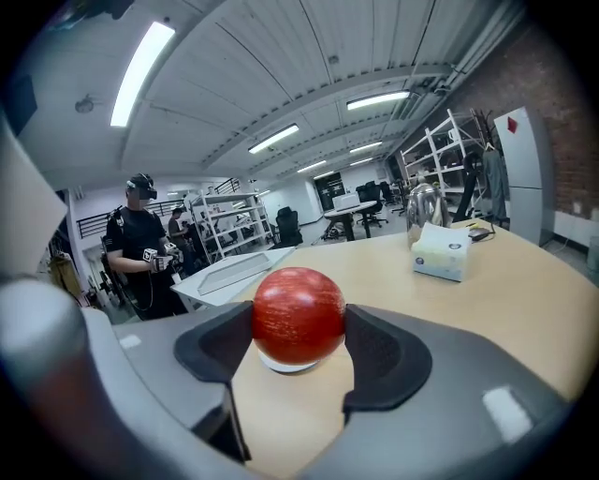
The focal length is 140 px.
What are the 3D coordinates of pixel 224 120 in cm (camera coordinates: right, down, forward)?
(-131.0, -200.2, 187.3)

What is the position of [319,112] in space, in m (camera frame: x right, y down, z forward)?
(0.425, -2.655, 2.474)

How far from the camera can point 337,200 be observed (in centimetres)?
242.5

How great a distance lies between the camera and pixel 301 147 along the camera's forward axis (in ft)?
12.842

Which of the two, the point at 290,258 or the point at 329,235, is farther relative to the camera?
the point at 329,235

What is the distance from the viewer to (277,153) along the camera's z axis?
409.9 cm

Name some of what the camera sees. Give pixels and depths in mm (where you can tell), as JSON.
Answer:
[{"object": "tissue box", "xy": [442, 255]}, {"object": "metal kettle", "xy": [424, 211], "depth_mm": 349}, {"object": "apple", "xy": [298, 315], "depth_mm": 82}]

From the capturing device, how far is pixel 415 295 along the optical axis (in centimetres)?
24.1

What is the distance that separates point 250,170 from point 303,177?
1.984 metres

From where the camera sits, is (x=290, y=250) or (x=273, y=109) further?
(x=273, y=109)

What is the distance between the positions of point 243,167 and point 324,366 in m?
5.176

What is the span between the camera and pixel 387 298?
0.887ft

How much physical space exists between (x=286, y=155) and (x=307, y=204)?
6.622 ft

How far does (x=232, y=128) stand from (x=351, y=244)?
2.903 metres

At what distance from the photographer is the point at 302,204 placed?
5.437 meters

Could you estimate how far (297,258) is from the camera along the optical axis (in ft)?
2.398

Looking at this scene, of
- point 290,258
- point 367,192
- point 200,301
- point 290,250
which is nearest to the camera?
point 200,301

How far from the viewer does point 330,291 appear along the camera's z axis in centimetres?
9.3
